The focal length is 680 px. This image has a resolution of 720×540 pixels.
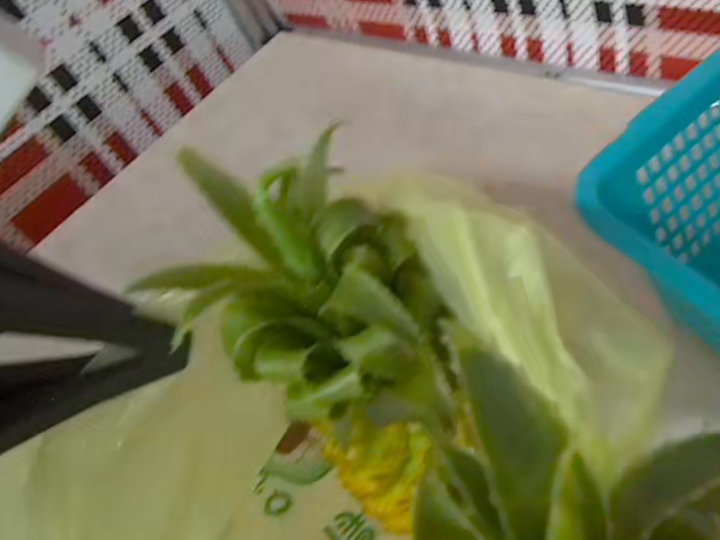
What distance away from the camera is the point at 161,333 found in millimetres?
291

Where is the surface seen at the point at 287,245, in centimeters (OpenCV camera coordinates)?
(-2.0, -0.8, 24.1)

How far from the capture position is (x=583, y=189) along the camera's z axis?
341 millimetres

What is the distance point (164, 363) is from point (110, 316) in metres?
0.029

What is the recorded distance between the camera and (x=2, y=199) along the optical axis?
76.3 centimetres

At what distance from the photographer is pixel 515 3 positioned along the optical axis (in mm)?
621

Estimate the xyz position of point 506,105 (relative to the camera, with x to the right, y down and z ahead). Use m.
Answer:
(0.133, -0.137, 0.591)

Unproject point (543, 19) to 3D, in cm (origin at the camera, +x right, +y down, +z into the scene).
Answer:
(17.4, -22.1, 61.4)

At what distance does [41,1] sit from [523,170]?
48.4 cm

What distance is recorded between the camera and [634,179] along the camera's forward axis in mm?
349

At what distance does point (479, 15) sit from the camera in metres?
0.663

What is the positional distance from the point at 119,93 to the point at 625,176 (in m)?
0.609

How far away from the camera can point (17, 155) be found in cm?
76.0

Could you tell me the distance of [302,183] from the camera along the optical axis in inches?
9.66

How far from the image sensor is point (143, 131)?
2.741 feet
